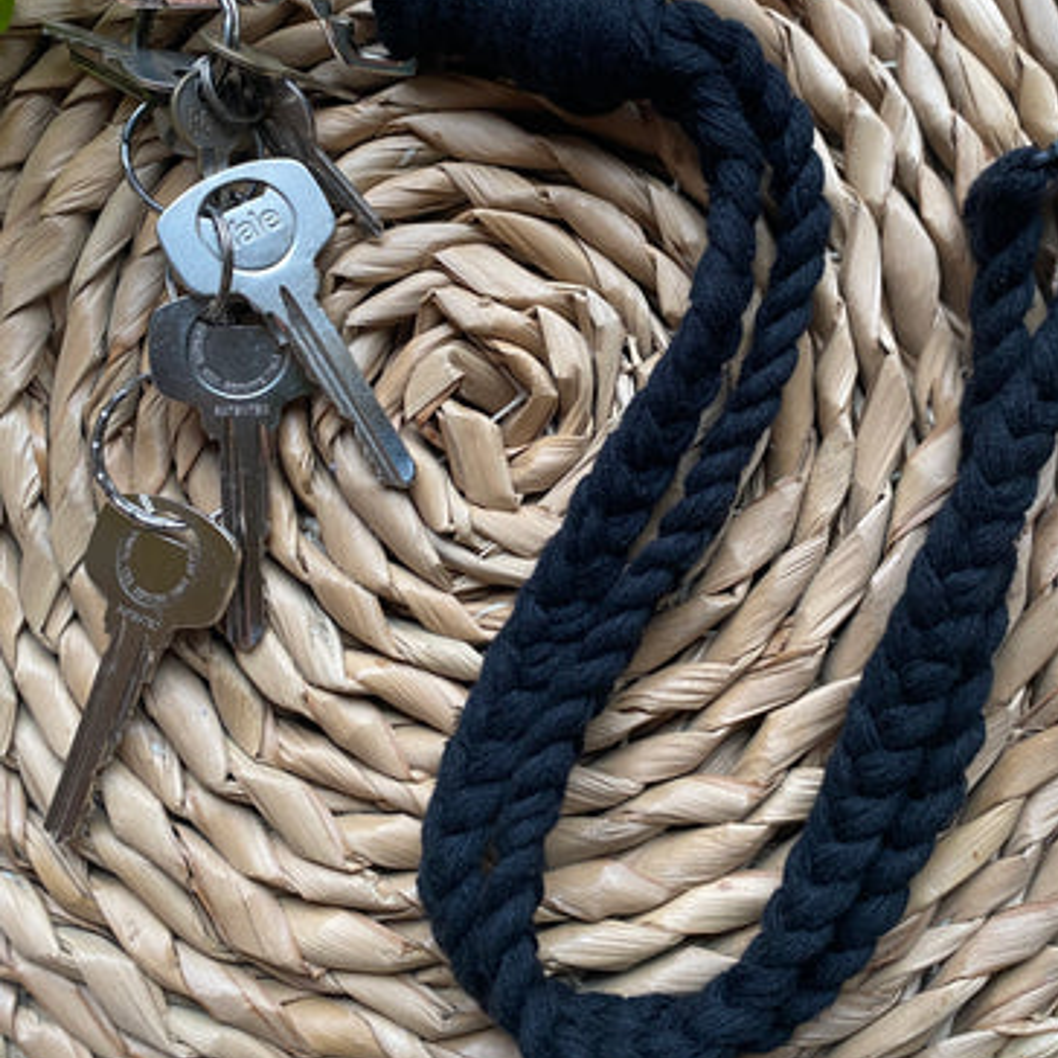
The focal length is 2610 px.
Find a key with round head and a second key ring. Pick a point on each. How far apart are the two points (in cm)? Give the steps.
Key with round head: pixel (233, 420), depth: about 44.7 cm
Second key ring: pixel (106, 475), depth: about 44.9 cm
Difference across the image: about 2.4 cm
Depth difference = 44.9 - 44.7 = 0.2 cm
Distance = sqrt(difference across the image^2 + depth difference^2) = sqrt(2.4^2 + 0.2^2) = 2.4 cm
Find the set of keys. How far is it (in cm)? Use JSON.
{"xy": [213, 353], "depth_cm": 44.5}
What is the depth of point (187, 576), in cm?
44.0
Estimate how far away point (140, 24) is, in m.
0.446
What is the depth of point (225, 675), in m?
0.448
